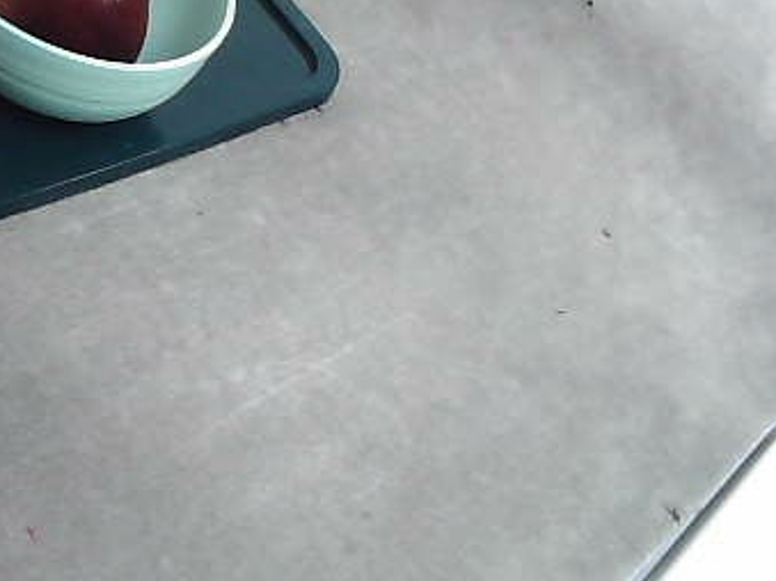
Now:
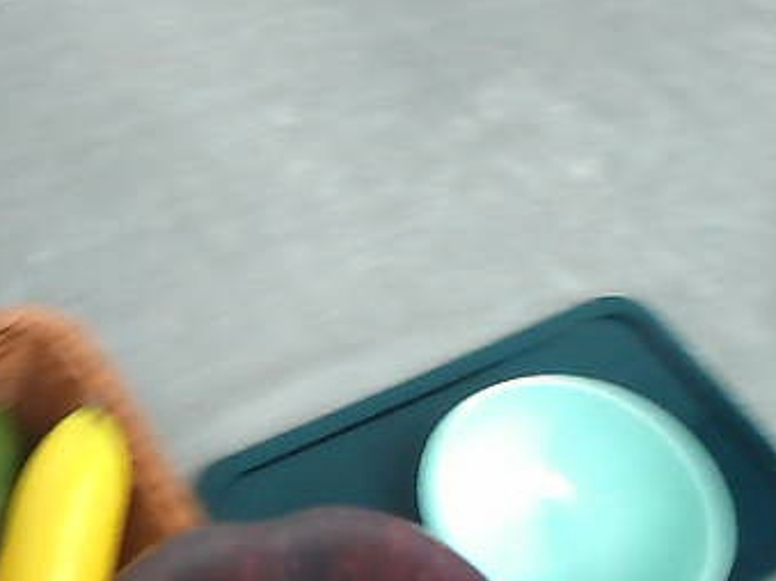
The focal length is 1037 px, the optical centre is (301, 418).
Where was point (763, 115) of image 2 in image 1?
out of view
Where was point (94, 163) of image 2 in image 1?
out of view
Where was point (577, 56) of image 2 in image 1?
out of view
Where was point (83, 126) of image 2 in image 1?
out of view
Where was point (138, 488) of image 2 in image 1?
out of view
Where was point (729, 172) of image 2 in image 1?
out of view
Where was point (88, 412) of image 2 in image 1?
out of view
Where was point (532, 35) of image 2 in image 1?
out of view
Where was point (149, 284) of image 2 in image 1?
out of view
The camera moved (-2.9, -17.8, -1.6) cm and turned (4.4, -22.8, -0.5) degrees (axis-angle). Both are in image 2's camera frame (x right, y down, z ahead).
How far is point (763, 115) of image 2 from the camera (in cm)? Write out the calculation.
Match in image 1: out of view, so can't triangulate
Depth by eye ≈ 64.9 cm
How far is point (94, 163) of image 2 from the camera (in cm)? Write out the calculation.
Match in image 1: out of view, so can't triangulate
Depth by eye ≈ 57.7 cm
